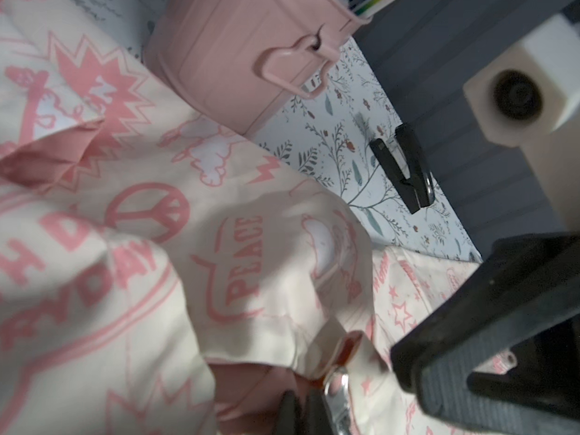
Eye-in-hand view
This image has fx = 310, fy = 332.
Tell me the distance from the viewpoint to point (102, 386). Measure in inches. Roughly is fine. I'd estimate 3 in.
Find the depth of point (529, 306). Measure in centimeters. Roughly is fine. About 9 cm from the camera.
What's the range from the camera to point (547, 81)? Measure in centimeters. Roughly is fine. I'd say 10 cm.
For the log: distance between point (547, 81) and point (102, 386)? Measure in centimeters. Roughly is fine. Close to 15 cm.
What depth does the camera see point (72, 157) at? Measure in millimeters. About 118 mm.
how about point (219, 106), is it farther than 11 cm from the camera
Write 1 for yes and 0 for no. 1
